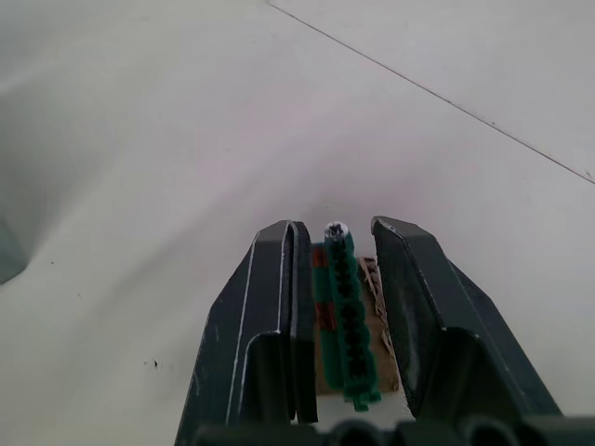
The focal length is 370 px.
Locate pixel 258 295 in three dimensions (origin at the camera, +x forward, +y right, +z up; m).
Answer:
(0.065, -0.007, -0.014)

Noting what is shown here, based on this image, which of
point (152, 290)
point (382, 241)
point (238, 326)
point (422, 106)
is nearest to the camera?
point (238, 326)

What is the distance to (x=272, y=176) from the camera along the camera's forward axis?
0.491 feet

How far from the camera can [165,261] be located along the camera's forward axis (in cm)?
13.0

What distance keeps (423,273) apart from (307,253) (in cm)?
2.4

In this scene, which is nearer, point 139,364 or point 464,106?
point 139,364

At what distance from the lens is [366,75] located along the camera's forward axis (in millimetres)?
187

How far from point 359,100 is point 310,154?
4.4 cm

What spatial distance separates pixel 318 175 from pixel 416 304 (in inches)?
3.60

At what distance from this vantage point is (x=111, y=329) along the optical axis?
0.12 metres

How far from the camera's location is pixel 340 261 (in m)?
0.10

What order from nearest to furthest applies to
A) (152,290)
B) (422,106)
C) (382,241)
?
(382,241)
(152,290)
(422,106)

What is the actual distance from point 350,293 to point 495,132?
12.0 centimetres

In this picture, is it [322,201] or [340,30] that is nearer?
[322,201]

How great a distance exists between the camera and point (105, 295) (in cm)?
12.4

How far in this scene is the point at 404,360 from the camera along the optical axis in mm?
73

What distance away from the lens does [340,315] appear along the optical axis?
96 mm

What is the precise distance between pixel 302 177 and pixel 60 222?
9.5 centimetres

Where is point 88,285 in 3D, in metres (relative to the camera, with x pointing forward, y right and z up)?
(0.125, -0.072, -0.023)

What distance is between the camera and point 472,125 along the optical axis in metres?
0.17

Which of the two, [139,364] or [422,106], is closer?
[139,364]

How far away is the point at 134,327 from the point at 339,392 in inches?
2.72

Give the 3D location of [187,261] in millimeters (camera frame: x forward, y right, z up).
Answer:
(130, -39, -15)
